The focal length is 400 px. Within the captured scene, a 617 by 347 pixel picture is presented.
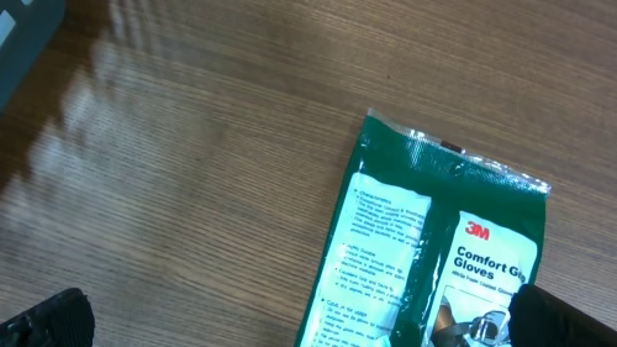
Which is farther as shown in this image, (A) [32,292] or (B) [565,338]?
(A) [32,292]

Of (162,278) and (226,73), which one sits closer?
(162,278)

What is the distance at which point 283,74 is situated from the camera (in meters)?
0.27

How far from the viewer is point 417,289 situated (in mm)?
237

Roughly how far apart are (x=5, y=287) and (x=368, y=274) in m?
0.20

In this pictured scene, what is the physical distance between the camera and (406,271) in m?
0.24

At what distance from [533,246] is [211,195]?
0.679 feet

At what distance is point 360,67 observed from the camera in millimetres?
282

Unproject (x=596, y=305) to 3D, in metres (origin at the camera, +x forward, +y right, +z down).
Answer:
(0.270, 0.193, 0.089)

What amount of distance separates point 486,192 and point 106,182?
241mm

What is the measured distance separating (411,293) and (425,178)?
7.2 cm

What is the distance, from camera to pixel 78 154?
0.24 metres

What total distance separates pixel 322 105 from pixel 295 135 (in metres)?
0.03

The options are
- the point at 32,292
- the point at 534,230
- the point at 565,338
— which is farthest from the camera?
the point at 534,230

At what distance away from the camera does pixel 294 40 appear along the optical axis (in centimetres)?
27.9

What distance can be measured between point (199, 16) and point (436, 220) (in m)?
0.21

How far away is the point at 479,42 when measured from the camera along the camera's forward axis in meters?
0.30

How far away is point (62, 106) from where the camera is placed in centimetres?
24.5

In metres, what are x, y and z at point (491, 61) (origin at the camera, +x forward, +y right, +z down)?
(0.299, 0.137, -0.084)

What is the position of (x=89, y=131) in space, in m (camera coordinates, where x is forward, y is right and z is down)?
(0.245, -0.136, -0.026)

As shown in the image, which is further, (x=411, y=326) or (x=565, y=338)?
(x=411, y=326)

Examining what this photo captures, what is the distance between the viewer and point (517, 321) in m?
0.09

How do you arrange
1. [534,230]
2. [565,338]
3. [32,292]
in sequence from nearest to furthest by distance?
[565,338] < [32,292] < [534,230]
